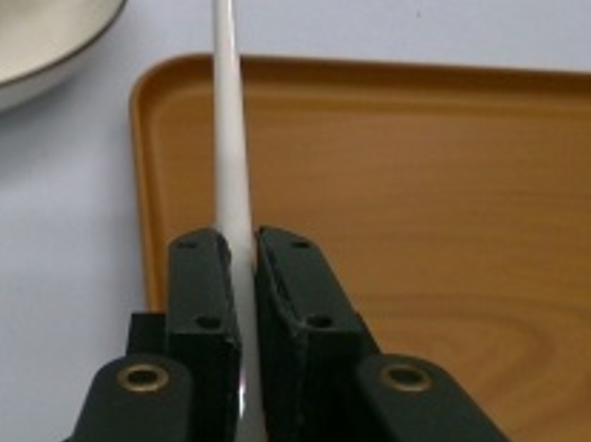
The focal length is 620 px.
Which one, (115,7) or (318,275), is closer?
(318,275)

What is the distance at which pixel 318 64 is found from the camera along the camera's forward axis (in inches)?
10.03

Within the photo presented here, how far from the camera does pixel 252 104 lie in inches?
9.58

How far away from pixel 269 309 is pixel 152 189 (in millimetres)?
116

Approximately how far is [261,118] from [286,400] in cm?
16.9

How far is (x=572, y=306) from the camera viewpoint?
0.706 feet

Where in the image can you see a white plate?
[1, 64]

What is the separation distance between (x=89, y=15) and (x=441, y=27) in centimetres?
17.6

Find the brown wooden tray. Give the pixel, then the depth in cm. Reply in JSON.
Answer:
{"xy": [495, 189], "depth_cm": 24.6}

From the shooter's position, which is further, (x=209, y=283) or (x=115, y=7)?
(x=115, y=7)

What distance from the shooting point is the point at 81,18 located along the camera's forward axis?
0.779ft

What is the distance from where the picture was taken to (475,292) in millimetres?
208

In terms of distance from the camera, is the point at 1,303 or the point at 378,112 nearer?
the point at 1,303

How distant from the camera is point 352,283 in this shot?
0.196m

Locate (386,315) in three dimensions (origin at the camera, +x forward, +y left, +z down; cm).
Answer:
(19.2, -2.6, 2.8)

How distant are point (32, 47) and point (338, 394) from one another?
202 mm

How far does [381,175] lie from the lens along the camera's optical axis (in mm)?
235

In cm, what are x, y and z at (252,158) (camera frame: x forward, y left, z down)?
(22.3, 1.6, -2.2)

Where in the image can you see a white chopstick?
[226,118]

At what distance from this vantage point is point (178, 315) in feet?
0.263
